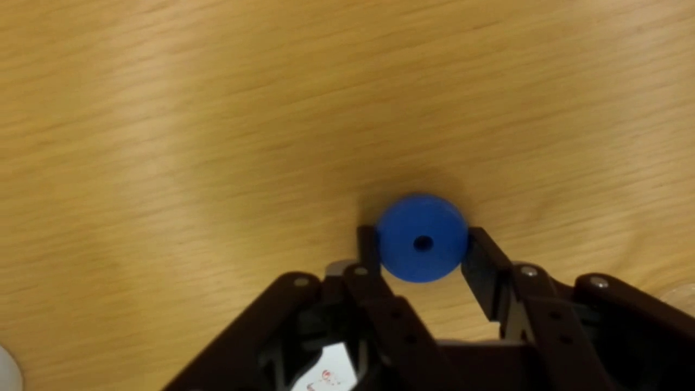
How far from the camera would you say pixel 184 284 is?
0.180 meters

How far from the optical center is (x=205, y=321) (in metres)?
0.187

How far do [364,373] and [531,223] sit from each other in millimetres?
111

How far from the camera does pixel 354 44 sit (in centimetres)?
14.5

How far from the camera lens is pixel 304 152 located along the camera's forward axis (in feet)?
0.522

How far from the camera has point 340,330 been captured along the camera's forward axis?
12.0 centimetres

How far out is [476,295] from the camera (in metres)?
0.151

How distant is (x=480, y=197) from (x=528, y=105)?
4.1 cm

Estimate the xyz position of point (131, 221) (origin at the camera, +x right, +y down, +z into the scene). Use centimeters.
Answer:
(-9.2, 1.0, 16.8)

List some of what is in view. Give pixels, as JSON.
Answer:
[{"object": "blue ring", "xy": [400, 238]}]

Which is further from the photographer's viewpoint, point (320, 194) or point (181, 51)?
point (320, 194)

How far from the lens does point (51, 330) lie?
7.38 inches

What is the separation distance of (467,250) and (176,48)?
13.5cm

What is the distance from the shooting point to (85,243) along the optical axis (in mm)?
171

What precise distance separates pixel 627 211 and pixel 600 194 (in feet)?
0.052

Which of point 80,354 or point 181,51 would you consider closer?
point 181,51

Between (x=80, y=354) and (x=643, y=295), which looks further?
(x=80, y=354)

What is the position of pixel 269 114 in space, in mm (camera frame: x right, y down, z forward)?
(-31, -32, 154)
